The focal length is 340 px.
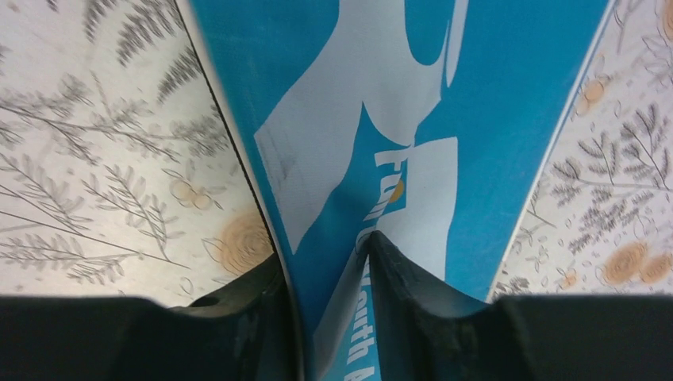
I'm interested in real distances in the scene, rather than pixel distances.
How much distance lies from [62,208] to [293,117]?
0.354 feet

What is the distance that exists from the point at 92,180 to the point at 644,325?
177mm

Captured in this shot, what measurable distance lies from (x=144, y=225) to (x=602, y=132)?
0.260m

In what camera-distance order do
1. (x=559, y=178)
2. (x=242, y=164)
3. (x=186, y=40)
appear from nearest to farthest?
(x=186, y=40), (x=242, y=164), (x=559, y=178)

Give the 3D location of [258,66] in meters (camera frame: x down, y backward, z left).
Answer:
(-0.051, -0.137, 0.033)

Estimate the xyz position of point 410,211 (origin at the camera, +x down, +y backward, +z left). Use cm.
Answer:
(0.9, -17.6, -3.6)

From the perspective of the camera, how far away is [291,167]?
147 millimetres

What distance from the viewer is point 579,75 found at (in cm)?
18.4

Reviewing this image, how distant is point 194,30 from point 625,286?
35.6 centimetres

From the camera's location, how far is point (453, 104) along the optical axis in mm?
166

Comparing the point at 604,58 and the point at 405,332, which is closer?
the point at 405,332

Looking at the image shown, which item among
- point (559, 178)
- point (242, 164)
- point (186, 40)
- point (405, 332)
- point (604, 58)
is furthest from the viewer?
point (559, 178)

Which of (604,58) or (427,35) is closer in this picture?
(427,35)

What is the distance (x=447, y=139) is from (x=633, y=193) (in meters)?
0.165

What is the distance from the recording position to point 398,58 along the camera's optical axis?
152mm

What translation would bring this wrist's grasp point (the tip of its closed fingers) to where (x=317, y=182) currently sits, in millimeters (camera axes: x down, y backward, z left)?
(-24, 0, 9)

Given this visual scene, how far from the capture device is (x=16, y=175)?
0.138 m

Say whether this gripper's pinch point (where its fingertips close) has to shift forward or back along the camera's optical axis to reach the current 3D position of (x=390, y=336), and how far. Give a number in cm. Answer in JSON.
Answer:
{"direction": "back", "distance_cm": 4.8}

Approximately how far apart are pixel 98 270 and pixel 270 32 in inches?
5.38

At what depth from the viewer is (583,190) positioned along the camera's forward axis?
0.222 m

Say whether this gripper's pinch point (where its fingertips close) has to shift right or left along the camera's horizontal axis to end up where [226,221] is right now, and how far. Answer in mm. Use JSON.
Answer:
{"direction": "left", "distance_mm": 55}

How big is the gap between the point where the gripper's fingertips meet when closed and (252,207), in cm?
4.8

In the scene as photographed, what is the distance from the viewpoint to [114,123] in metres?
0.139

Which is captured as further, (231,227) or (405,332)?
(231,227)

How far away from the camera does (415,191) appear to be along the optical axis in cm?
17.5

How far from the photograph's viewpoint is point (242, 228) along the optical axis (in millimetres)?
173

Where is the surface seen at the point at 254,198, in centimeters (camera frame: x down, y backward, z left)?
(0.2, -16.8, 4.2)
